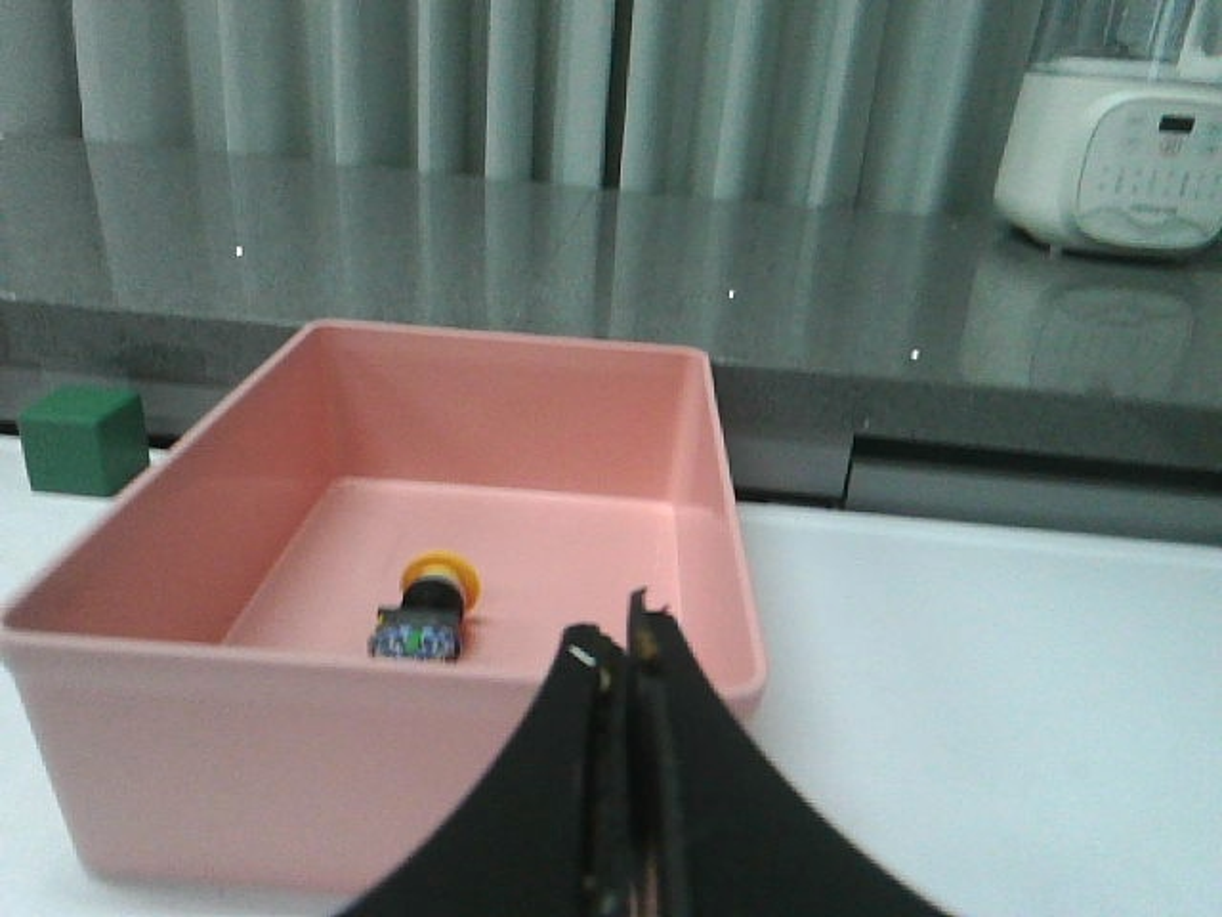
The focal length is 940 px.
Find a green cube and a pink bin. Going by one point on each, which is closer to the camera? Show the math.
Green cube: at (83, 434), depth ≈ 54.5 cm
Pink bin: at (226, 740), depth ≈ 29.6 cm
Depths: 29.6 < 54.5
Closer: pink bin
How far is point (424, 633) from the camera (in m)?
0.41
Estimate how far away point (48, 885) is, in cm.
32.3
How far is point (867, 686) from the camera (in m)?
0.45
